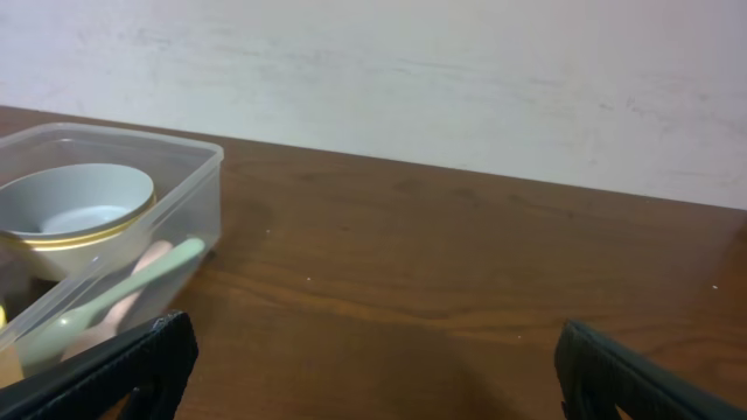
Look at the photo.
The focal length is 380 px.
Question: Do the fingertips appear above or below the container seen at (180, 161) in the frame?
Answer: Below

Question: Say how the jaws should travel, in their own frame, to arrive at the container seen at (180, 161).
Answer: 18.2 centimeters to the left / 3.7 centimeters down / 27.1 centimeters forward

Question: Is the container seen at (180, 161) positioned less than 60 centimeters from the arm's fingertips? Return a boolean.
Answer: True

